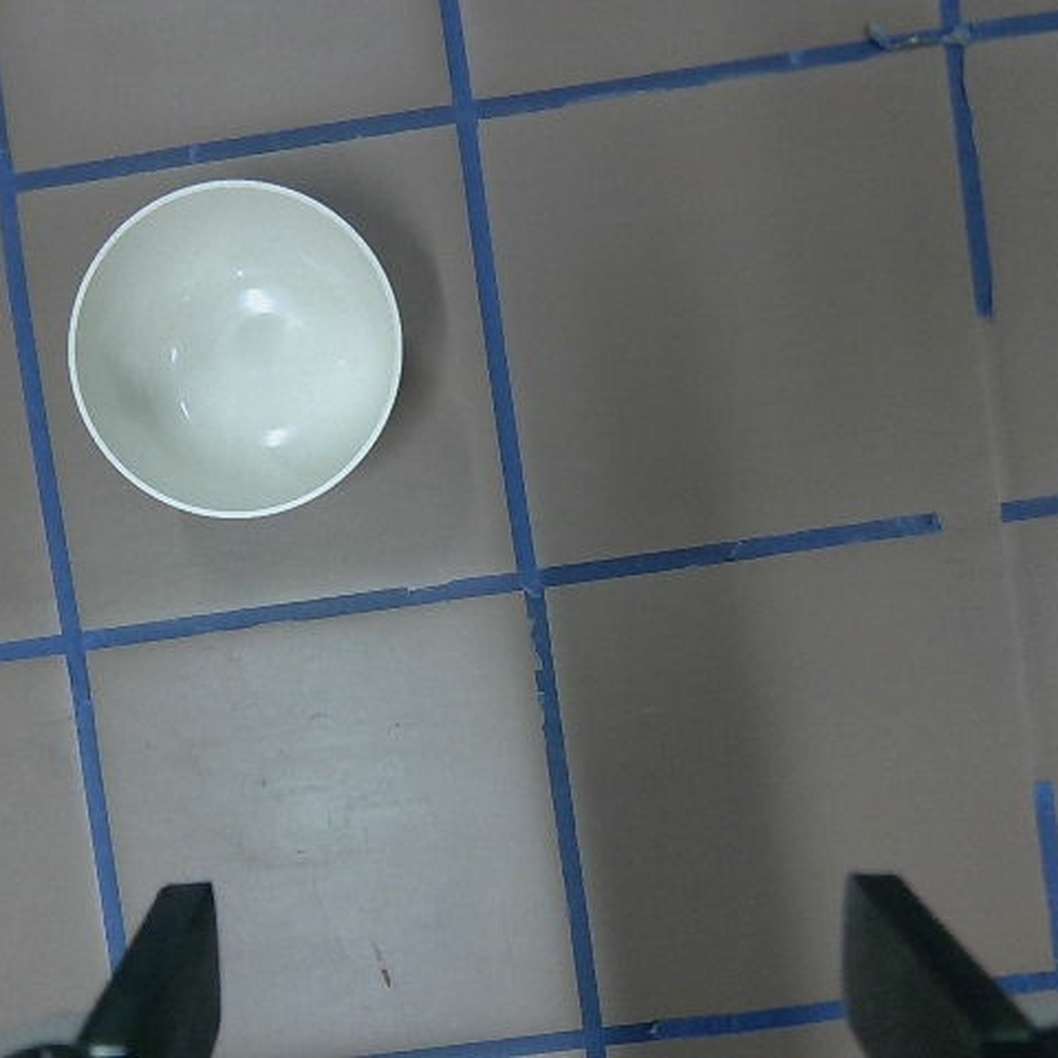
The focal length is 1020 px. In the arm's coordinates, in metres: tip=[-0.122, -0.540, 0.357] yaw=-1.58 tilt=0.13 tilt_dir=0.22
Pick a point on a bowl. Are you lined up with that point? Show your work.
Bowl: pixel (234, 318)
Going straight down, the gripper lands at: (498, 657)
Offset right in the image ~ -0.130 m
Offset up in the image ~ 0.175 m
Image right, in the arm's axes = (cos(yaw), sin(yaw)) = (cos(-1.58), sin(-1.58)) = (-0.009, -1.000)
Image up, in the arm's axes = (-sin(yaw), cos(yaw)) = (1.000, -0.009)
Move = offset right * image right + offset up * image up = -0.130 * (-0.009, -1.000) + 0.175 * (1.000, -0.009) = (0.176, 0.128) m
Goal = tip + move = (-0.122, -0.540) + (0.176, 0.128) = (0.054, -0.412) m
Distance to move = sqrt(0.176**2 + 0.128**2) = 0.218 m
Lined up (within 0.02 m)? 0.218 >= 0.02, so no
